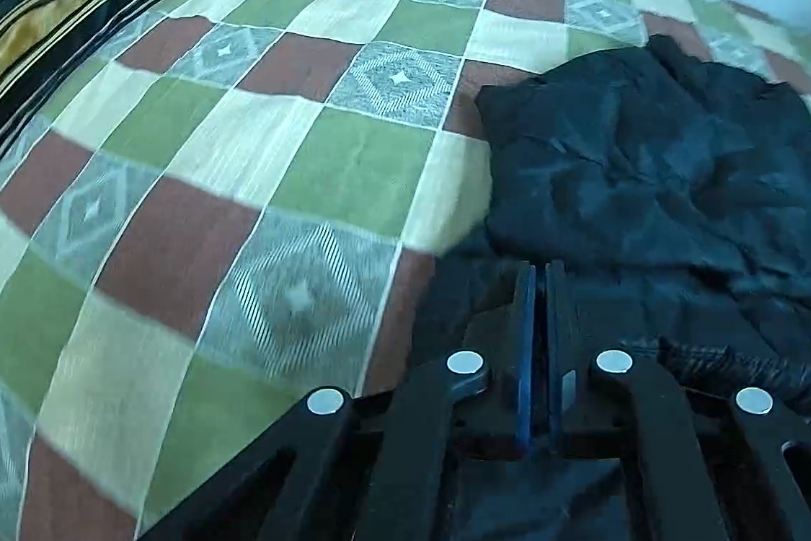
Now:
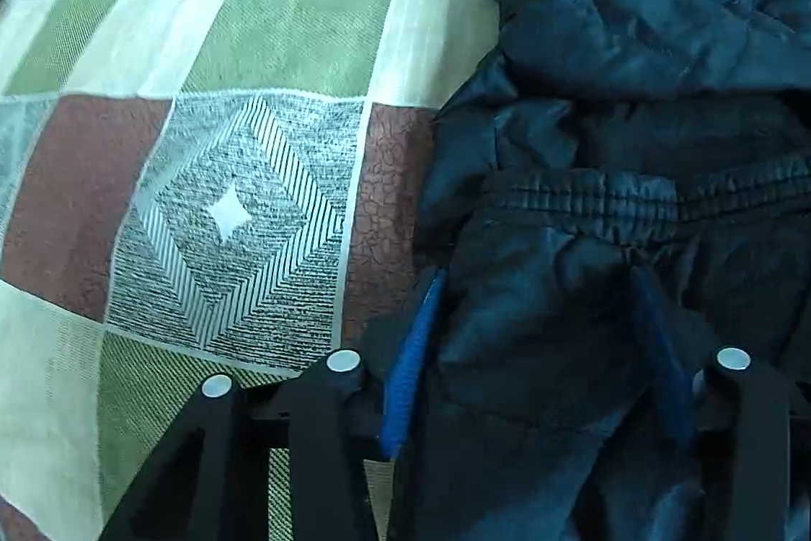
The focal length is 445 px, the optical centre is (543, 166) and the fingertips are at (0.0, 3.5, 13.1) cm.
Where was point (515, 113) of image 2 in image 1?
[488, 264]
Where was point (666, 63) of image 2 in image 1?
[591, 244]
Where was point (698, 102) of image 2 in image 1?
[612, 270]
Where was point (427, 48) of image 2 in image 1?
[442, 212]
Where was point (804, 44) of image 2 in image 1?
[713, 230]
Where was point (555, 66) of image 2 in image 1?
[516, 239]
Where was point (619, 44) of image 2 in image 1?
[561, 228]
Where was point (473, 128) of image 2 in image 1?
[459, 271]
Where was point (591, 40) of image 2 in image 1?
[543, 224]
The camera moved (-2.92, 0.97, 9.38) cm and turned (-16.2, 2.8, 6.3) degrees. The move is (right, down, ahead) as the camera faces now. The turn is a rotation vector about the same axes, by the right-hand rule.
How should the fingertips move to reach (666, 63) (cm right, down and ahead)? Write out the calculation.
Same point in image 1: (591, 244)
Lens distortion: small
Corrected for the turn = (591, 244) rotated by (16.2, -2.8, -6.3) degrees = (570, 113)
Disparity in x = 570 - 666 = -96 px
Pixels from centre = 570 - 543 = 27 px
Depth = (focal length * move right - pixels from centre * move ahead) / disparity = (445 * (-2.92) - 27 * 9.38) / (-96) = (-1299.4 - 253.26) / (-96) = -1552.66 / (-96) = 16.2 cm
Right of the camera: about 4.7 cm
Down from the camera: about -3.9 cm
From the fingertips = (right, down, depth) - fingertips = (4.7, -3.9, 16.2) - (0.0, 3.5, 13.1) = (4.7, -7.4, 3.1) cm
Between the fingers? no
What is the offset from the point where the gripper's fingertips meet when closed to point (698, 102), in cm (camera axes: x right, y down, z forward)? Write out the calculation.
Same point in image 1: (612, 270)
Lens distortion: small
Corrected for the turn = (612, 270) rotated by (16.2, -2.8, -6.3) degrees = (592, 136)
Disparity in x = 592 - 698 = -106 px
Pixels from centre = 592 - 543 = 49 px
Depth = (focal length * move right - pixels from centre * move ahead) / disparity = (445 * (-2.92) - 49 * 9.38) / (-106) = (-1299.4 - 459.62) / (-106) = -1759.02 / (-106) = 16.6 cm
Right of the camera: about 6.1 cm
Down from the camera: about -2.5 cm
From the fingertips = (right, down, depth) - fingertips = (6.1, -2.5, 16.6) - (0.0, 3.5, 13.1) = (6.1, -6.0, 3.5) cm
Between the fingers? no
